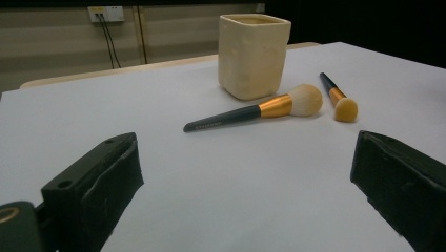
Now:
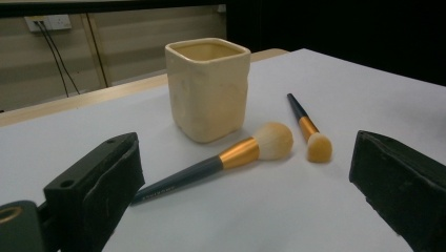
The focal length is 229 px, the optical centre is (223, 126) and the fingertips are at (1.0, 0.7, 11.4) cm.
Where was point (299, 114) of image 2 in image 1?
[329, 87]
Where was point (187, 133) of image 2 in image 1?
[231, 92]
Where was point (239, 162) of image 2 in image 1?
[274, 113]
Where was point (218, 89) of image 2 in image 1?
[261, 51]
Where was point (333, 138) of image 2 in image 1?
[360, 104]
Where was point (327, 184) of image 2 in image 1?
[351, 136]
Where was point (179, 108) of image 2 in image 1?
[226, 70]
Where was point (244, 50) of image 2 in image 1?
[285, 22]
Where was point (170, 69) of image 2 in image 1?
[222, 35]
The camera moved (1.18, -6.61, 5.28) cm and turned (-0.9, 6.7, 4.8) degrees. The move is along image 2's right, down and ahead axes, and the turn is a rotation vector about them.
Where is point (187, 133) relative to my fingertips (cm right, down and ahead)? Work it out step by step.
In image 1: (231, 92)
Lens distortion: small
With the camera's turn undone = (231, 92) rotated by (0.9, -6.7, -4.8) degrees = (201, 89)
Shift in y = 89 - 133 = -44 px
Pixels from centre = 89 - 126 = -37 px
Depth = (focal length × move down - pixels from centre × move ahead) / shift = (229 × (-6.61) - (-37) × 5.28) / (-44) = (-1513.69 - (-195.36)) / (-44) = -1318.33 / (-44) = 30.0 cm
Right of the camera = (x - centre x) × depth / focal length = (187 - 223) × 30.0 / 229 = -4.7 cm
Down from the camera = (y - centre y) × depth / focal length = (133 - 126) × 30.0 / 229 = 0.9 cm
From the fingertips = (right, down, depth) - fingertips = (-4.7, 0.9, 30.0) - (1.0, 0.7, 11.4) = (-5.7, 0.2, 18.6) cm
Between the fingers? no
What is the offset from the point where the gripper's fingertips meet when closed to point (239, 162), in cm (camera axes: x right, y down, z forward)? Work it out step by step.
In image 1: (274, 113)
Lens distortion: small
With the camera's turn undone = (274, 113) rotated by (0.9, -6.7, -4.8) degrees = (245, 107)
Shift in y = 107 - 162 = -55 px
Pixels from centre = 107 - 126 = -19 px
Depth = (focal length × move down - pixels from centre × move ahead) / shift = (229 × (-6.61) - (-19) × 5.28) / (-55) = (-1513.69 - (-100.32)) / (-55) = -1413.37 / (-55) = 25.7 cm
Right of the camera = (x - centre x) × depth / focal length = (239 - 223) × 25.7 / 229 = 1.8 cm
Down from the camera = (y - centre y) × depth / focal length = (162 - 126) × 25.7 / 229 = 4.0 cm
From the fingertips = (right, down, depth) - fingertips = (1.8, 4.0, 25.7) - (1.0, 0.7, 11.4) = (0.8, 3.3, 14.3) cm
Between the fingers? no
